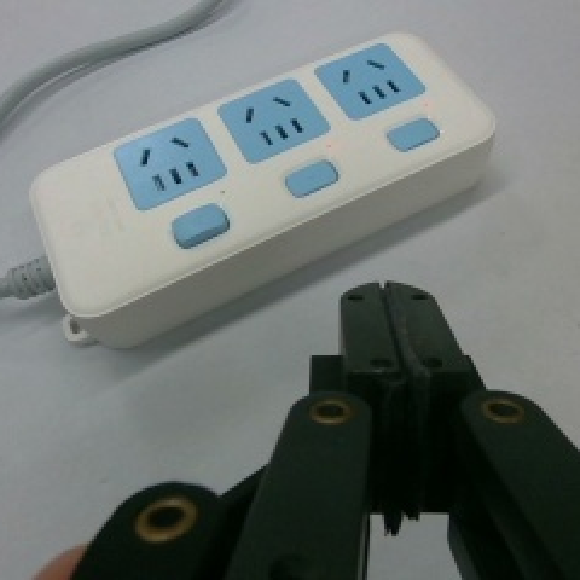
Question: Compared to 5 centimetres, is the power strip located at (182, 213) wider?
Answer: Yes

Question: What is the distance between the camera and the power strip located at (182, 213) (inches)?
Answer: The estimated depth of the power strip located at (182, 213) from the camera is 7.1 inches.

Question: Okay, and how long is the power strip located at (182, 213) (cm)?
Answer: The overall length of the power strip located at (182, 213) works out to 16.5 centimetres.

